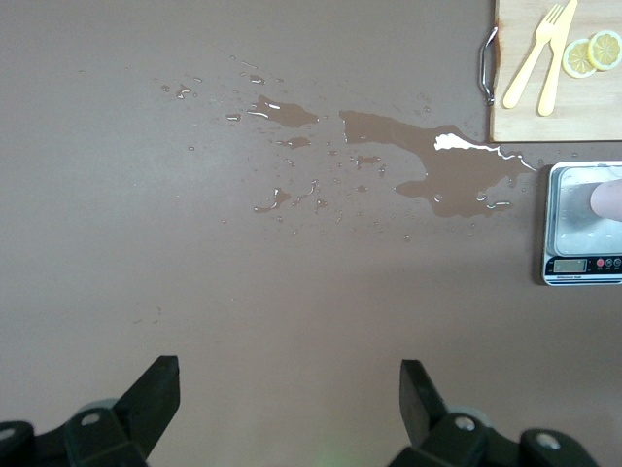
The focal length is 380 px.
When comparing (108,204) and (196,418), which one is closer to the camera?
(108,204)

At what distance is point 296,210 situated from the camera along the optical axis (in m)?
0.624

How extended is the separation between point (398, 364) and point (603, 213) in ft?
1.311

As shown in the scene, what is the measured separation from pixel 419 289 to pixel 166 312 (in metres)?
0.435

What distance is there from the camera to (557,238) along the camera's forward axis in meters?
0.599

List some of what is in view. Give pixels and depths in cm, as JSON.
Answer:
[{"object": "pink cup", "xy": [607, 200], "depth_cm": 54.9}]

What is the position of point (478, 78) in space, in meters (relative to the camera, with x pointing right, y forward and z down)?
(0.262, 0.595, -0.254)

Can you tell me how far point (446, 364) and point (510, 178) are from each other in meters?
0.337

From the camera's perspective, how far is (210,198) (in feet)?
2.032

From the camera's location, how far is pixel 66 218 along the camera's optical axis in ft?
2.033

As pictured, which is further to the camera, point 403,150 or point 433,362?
point 433,362

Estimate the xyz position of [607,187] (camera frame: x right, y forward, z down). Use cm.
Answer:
(44.1, 56.0, -7.6)

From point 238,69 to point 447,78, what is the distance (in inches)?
13.05

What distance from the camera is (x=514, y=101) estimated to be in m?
0.584

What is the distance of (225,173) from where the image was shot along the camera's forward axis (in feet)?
2.014

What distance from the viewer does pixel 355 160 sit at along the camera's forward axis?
613 mm

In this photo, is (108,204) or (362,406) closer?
(108,204)

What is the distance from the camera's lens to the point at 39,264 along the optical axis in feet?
2.065
